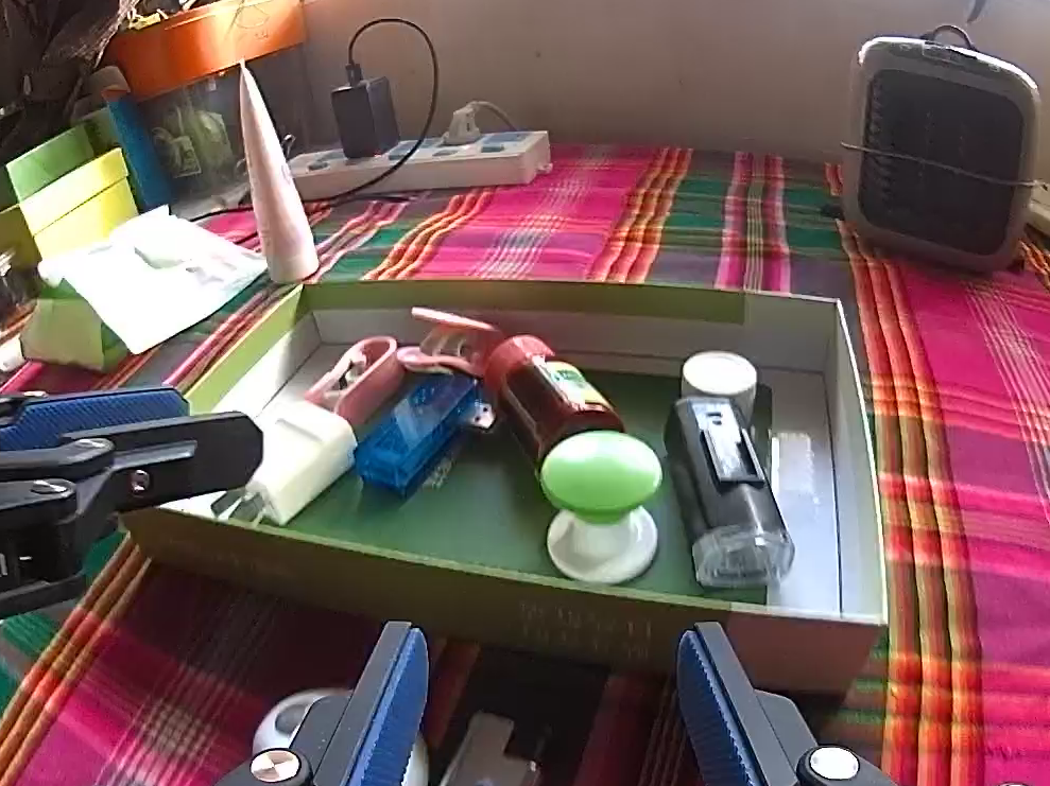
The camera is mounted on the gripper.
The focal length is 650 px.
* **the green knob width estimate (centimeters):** 3.3
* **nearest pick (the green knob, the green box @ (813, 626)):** green box
